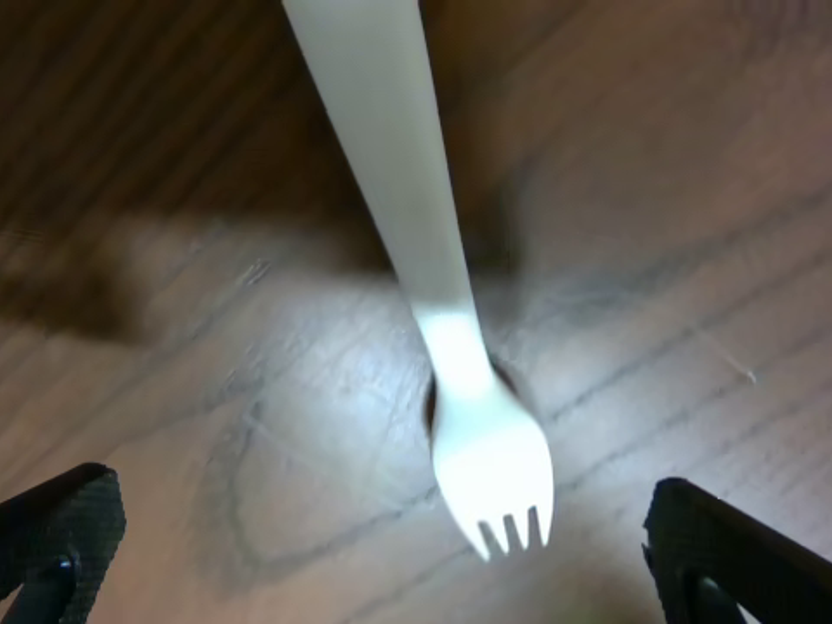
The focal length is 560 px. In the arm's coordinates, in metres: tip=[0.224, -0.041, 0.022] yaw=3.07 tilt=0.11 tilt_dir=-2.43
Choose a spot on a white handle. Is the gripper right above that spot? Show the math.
White handle: at (359, 35)
Where the gripper would land: (366, 405)
Gap right in the picture ≈ -0.001 m
Gap up in the picture ≈ 0.076 m
Picture right, in the arm's axes = (cos(yaw), sin(yaw)) = (cos(3.07), sin(3.07)) = (-0.997, 0.072)
Picture up, in the arm's axes = (-sin(yaw), cos(yaw)) = (-0.072, -0.997)
Move = gap right × picture right + gap up × picture up = -0.001 × (-0.997, 0.072) + 0.076 × (-0.072, -0.997) = (-0.004, -0.076) m
Goal = tip + move = (0.224, -0.041) + (-0.004, -0.076) = (0.220, -0.117) m
Length of the move = √((-0.004)² + (-0.076)²) = 0.076 m
Lined up (within 0.02 m)? 0.076 ≥ 0.02, so no
